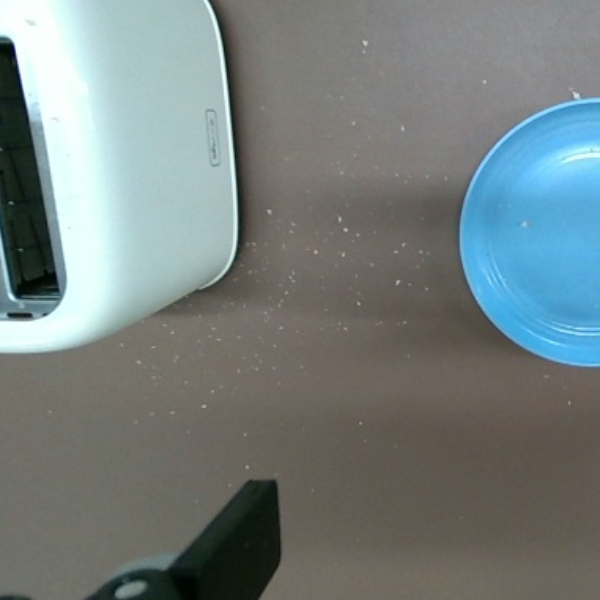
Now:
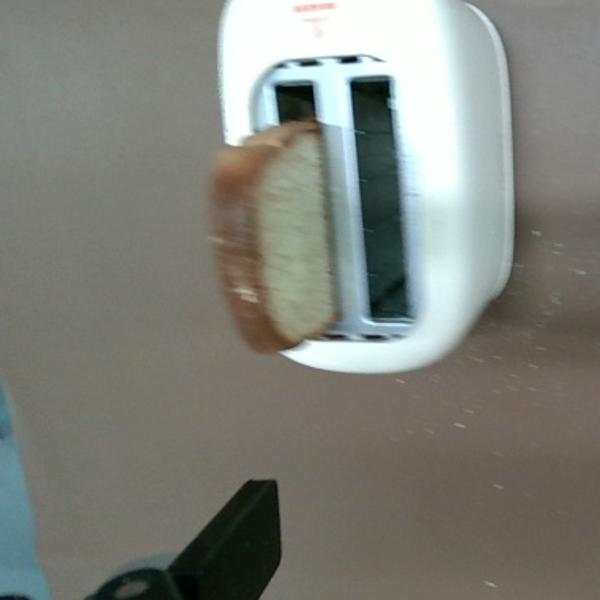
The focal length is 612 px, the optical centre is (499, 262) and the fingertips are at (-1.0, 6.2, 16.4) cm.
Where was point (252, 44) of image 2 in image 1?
out of view
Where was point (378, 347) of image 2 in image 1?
[23, 325]
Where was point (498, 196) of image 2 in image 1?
[207, 172]
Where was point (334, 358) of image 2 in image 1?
out of view
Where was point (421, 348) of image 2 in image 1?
[69, 326]
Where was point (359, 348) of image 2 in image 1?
[2, 327]
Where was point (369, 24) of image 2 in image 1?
out of view
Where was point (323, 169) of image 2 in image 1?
out of view
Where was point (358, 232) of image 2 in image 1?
out of view
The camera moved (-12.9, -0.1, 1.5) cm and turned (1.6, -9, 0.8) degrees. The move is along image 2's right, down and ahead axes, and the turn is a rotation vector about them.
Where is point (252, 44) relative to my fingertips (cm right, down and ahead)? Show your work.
Same point in image 1: out of view, so can't triangulate
Estimated depth ≈ 30.6 cm
Right of the camera ≈ -12.5 cm
Down from the camera ≈ -11.0 cm
Offset = (right, down, depth) - fingertips = (-12.5, -11.0, 30.6) - (-1.0, 6.2, 16.4) = (-11.5, -17.2, 14.2) cm
Would closing now pinch that exact spot? no
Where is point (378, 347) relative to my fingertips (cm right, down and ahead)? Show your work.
Same point in image 1: (23, 325)
Lens distortion: small
Without the rotation = (23, 325) rotated by (-1.6, 9, -0.8) degrees = (161, 341)
Shift in x = 161 - 378 = -217 px
Pixels from centre = 161 - 499 = -338 px
Depth = (focal length * move right - pixels from centre * move ahead) / shift = (612 * (-12.9) - (-338) * 1.5) / (-217) = (-7894.8 - (-507)) / (-217) = -7387.8 / (-217) = 34.0 cm
Right of the camera = (x - centre x) * depth / focal length = (378 - 499) * 34.0 / 612 = -6.7 cm
Down from the camera = (y - centre y) * depth / focal length = (347 - 262) * 34.0 / 612 = 4.7 cm
Offset = (right, down, depth) - fingertips = (-6.7, 4.7, 34.0) - (-1.0, 6.2, 16.4) = (-5.7, -1.5, 17.6) cm
Would closing now pinch that exact spot? no
